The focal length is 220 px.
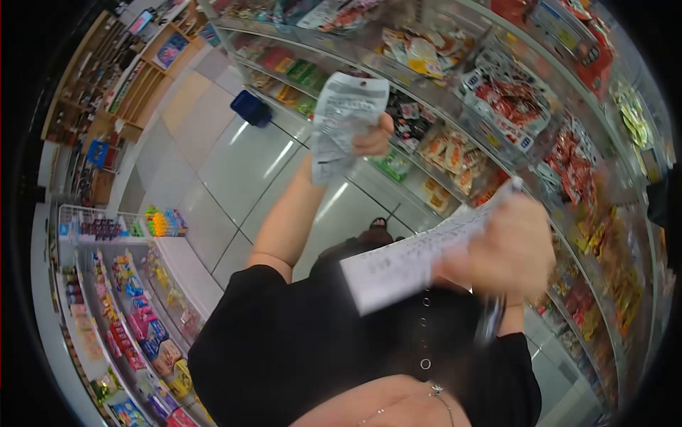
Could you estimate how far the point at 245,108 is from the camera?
4.366 ft

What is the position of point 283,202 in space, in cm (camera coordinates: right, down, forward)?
(-10.4, -2.6, 34.3)

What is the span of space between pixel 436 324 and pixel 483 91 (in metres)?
0.45

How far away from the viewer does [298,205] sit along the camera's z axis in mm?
344

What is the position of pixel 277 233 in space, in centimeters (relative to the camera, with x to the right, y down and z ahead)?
(-11.5, 2.5, 34.4)

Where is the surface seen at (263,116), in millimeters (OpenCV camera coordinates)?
(-633, -762, 1420)

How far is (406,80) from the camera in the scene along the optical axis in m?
0.42

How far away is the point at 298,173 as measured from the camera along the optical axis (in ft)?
1.12

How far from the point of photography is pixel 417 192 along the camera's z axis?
940mm

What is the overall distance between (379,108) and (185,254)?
1.75 metres

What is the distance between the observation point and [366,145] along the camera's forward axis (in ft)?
0.93

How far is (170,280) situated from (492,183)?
176.5cm

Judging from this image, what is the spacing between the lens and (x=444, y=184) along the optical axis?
691 mm

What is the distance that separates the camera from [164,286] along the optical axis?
3.551 ft

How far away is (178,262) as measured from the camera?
1.24m
